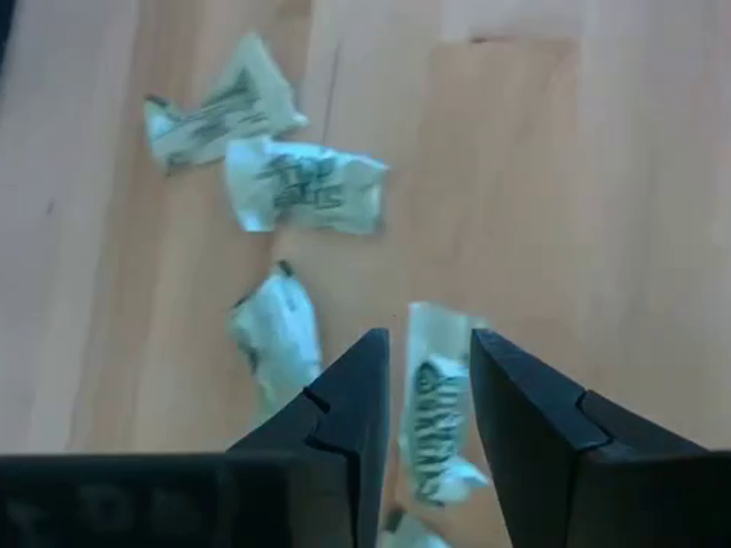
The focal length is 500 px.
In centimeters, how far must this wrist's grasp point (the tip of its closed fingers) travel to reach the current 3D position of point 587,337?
4.8

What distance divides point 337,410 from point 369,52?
133 millimetres

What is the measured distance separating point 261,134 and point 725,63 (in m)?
0.139

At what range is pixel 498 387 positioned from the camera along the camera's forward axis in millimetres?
82

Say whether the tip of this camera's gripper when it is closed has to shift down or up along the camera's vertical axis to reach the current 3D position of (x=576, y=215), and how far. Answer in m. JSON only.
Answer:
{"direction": "up", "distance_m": 0.035}

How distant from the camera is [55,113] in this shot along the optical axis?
0.202 meters

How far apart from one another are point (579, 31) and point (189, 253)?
0.469ft

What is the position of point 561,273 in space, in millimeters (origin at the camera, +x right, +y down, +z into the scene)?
(54, 0, 135)

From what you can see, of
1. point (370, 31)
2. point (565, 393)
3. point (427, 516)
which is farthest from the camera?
point (370, 31)

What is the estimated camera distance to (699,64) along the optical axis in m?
0.133

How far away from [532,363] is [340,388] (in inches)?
1.34

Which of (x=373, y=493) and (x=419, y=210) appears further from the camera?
(x=419, y=210)

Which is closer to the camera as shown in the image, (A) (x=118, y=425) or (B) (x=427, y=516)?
(B) (x=427, y=516)

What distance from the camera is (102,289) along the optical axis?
0.180 metres

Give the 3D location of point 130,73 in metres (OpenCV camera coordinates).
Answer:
(-0.090, -0.077, 0.194)

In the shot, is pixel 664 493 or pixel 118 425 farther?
pixel 118 425

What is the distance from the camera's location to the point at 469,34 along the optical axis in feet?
0.508

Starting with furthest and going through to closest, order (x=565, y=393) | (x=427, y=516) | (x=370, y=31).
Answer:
(x=370, y=31) → (x=427, y=516) → (x=565, y=393)

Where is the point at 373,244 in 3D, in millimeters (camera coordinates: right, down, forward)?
(3, -9, 153)

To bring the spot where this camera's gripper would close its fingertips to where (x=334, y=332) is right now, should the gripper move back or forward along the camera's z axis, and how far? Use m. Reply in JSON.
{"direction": "forward", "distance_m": 0.043}

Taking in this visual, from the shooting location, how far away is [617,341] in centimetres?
12.8

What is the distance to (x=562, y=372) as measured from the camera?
130 mm

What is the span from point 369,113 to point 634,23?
0.083 meters

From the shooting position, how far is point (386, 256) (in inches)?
5.93

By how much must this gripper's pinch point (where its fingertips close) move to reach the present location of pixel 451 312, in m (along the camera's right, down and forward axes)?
(0.008, -0.007, 0.033)

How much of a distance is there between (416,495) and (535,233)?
0.080m

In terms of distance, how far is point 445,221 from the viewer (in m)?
0.147
